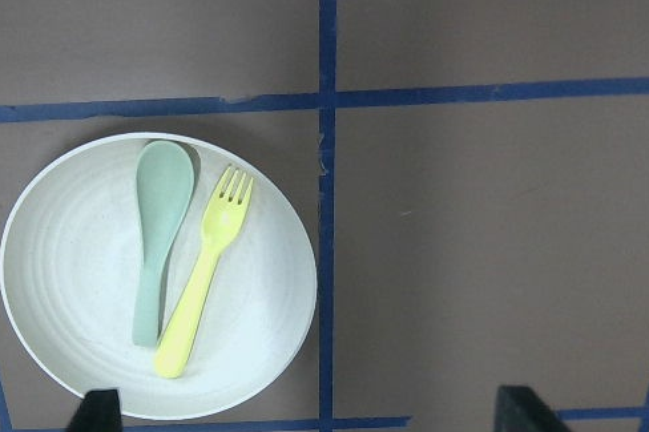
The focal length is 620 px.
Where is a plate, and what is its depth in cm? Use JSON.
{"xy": [69, 266], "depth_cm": 40.6}
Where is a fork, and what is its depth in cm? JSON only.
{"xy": [226, 210], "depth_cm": 38.3}
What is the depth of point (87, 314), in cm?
41.9
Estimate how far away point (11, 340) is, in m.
0.433
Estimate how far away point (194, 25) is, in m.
0.355
